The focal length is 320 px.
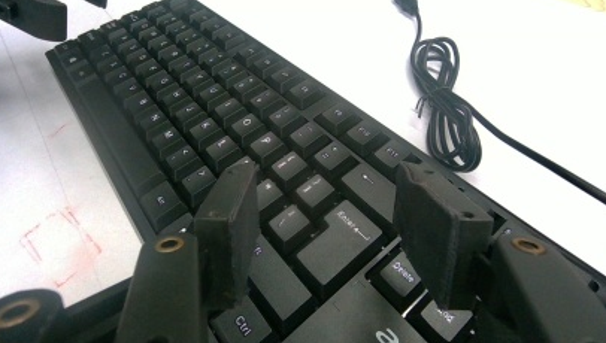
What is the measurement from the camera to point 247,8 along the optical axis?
0.973 ft

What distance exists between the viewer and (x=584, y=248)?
146 millimetres

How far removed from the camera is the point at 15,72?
0.865 feet

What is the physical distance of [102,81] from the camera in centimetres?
22.1

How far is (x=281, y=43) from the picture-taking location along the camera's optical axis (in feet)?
0.845

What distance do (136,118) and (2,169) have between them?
0.096 metres

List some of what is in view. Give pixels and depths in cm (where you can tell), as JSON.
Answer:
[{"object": "cable coil", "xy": [444, 103]}, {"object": "Enter key", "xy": [341, 240], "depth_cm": 13.1}]

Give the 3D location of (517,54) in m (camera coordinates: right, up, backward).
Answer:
(0.154, 0.084, -0.233)

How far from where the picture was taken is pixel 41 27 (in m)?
0.174

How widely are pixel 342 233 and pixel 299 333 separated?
0.041 metres

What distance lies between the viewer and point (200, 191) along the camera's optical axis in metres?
0.152

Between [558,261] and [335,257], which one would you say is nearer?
[558,261]

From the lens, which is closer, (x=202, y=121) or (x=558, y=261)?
(x=558, y=261)

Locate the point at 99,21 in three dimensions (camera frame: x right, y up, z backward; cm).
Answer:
(-19.6, 14.5, -30.5)

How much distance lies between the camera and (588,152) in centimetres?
17.7

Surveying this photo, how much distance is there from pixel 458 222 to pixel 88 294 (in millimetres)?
159

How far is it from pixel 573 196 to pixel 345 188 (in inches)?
4.56

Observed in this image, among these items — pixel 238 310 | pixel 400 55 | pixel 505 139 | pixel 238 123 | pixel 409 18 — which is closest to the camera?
pixel 238 310
